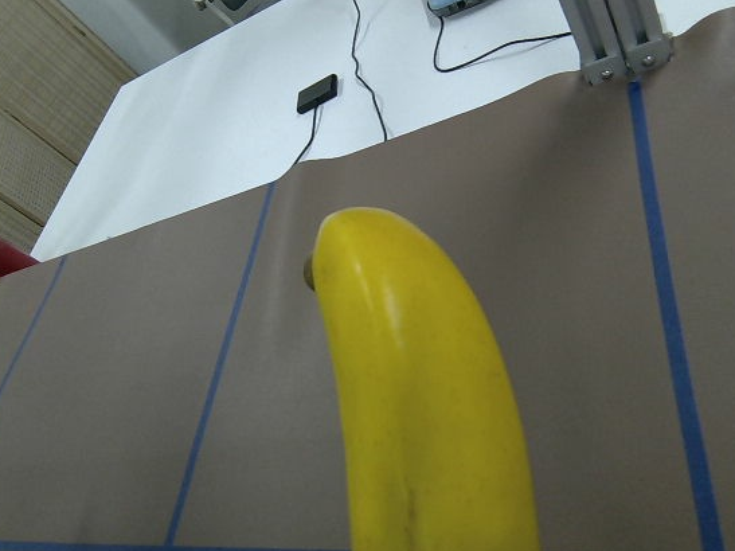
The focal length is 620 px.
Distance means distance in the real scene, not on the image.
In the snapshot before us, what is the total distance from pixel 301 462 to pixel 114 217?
84.5 cm

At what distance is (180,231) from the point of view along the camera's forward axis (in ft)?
2.543

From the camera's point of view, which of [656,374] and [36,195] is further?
[36,195]

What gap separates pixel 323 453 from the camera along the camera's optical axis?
470mm

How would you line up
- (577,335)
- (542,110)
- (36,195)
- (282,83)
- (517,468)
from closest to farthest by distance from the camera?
(517,468), (577,335), (542,110), (282,83), (36,195)

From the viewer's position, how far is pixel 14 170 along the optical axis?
1.861m

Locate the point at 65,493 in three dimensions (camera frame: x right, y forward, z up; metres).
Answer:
(-0.298, 0.620, -0.215)

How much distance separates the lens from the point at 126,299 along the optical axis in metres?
0.760

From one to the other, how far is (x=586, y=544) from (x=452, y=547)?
0.871 feet

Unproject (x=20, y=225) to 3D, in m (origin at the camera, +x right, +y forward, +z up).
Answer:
(-0.997, 1.816, 0.145)

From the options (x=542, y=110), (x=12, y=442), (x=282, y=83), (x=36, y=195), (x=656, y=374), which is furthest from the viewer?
(x=36, y=195)

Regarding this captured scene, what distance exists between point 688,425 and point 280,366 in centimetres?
33.0

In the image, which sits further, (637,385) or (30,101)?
(30,101)

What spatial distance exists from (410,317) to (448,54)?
2.634ft

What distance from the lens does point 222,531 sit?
48.5cm

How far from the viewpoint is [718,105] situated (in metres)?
0.440

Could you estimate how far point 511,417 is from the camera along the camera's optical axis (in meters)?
0.127

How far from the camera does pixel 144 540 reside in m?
0.525

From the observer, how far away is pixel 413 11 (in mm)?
978

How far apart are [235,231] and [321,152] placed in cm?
24.8

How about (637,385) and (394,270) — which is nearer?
(394,270)

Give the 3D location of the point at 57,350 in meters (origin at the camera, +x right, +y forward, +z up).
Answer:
(-0.388, 0.789, -0.093)

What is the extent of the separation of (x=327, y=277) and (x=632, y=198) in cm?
35.3
